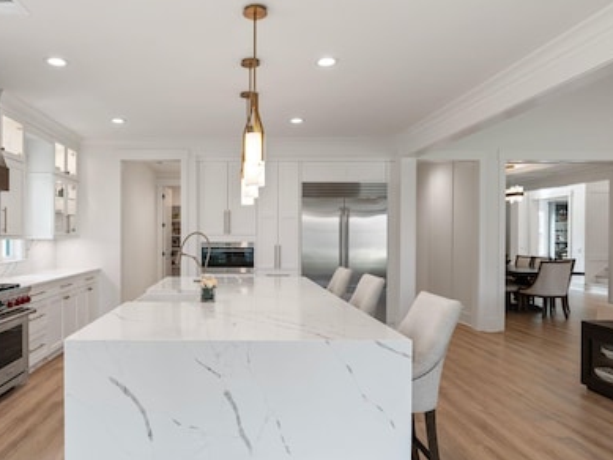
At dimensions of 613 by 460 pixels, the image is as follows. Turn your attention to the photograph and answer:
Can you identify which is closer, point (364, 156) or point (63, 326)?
point (63, 326)

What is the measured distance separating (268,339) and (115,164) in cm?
492

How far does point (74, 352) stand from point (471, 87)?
393 cm

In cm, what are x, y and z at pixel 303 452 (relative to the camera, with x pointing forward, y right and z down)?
(201, -2, 92)

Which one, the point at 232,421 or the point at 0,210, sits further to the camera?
the point at 0,210

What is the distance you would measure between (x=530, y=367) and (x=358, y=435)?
3608mm

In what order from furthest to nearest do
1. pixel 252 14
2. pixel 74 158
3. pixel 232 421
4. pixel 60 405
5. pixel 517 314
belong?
pixel 517 314
pixel 74 158
pixel 60 405
pixel 252 14
pixel 232 421

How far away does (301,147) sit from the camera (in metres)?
6.59

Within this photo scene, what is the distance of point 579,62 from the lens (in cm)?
342

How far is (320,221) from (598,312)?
3.15m

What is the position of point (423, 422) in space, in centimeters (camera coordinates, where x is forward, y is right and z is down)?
(341, 76, 130)

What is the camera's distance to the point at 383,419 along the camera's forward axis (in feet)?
6.78

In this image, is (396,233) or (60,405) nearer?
(60,405)

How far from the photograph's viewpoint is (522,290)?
8.60 metres

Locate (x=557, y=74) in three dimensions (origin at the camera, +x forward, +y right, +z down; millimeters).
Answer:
(3614, 1642, -1034)

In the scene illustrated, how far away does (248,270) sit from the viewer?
648 cm

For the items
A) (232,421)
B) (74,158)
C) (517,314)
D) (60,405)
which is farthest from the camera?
(517,314)

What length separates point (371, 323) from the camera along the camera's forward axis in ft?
7.93

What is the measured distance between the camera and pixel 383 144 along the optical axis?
6745 millimetres

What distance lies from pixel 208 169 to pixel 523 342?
14.5 ft

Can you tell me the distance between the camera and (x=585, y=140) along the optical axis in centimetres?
680

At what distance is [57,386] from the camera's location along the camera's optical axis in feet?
12.4

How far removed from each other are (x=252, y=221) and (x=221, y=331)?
14.5 feet
